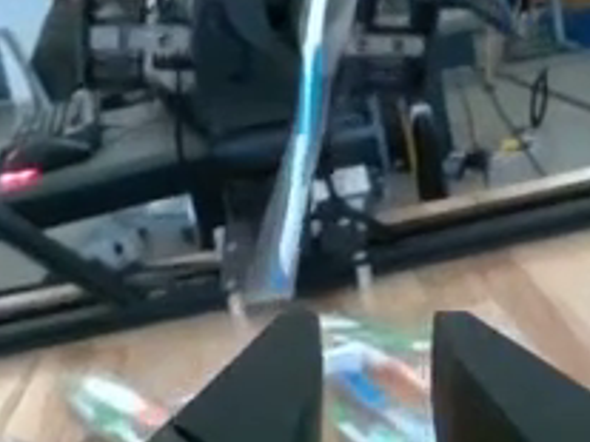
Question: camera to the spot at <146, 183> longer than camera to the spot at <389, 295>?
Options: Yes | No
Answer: Yes

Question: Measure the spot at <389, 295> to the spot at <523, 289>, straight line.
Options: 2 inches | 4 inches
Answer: 4 inches

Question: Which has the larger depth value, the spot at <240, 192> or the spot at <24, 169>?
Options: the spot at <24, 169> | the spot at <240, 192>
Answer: the spot at <24, 169>

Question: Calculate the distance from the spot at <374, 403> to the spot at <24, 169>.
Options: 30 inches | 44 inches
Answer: 30 inches

